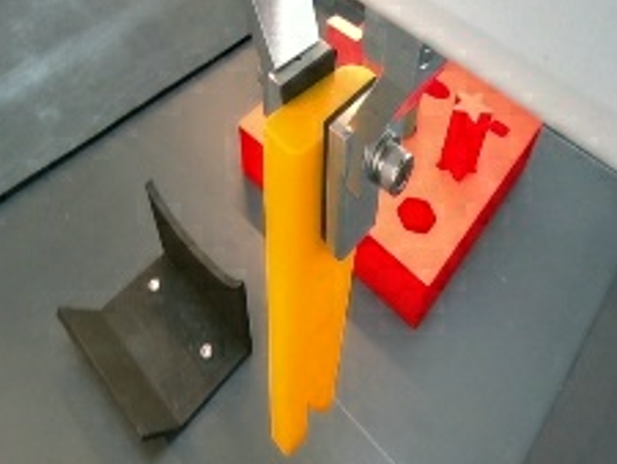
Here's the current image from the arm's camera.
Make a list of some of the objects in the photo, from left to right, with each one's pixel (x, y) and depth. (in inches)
1. black plastic bracket: [176, 333], 14.7 in
2. red shape sorter block: [250, 135], 16.9 in
3. red shape sorter block: [346, 37], 16.6 in
4. red shape sorter block: [470, 146], 15.0 in

